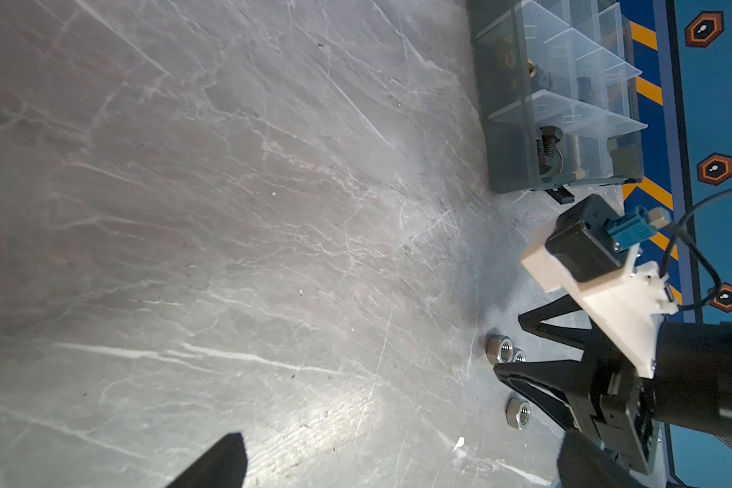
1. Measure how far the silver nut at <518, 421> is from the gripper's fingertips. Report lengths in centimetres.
24.9cm
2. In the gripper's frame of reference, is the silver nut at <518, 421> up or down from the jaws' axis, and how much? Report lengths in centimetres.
17.0cm down
